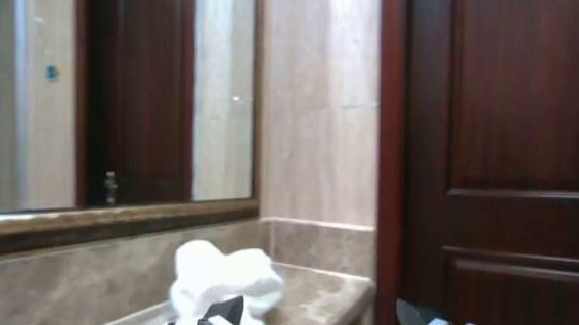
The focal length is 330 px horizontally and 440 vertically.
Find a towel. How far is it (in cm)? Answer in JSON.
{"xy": [223, 277], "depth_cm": 60.1}
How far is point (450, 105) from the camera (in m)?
1.016
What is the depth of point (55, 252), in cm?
55.4
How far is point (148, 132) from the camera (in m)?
1.525
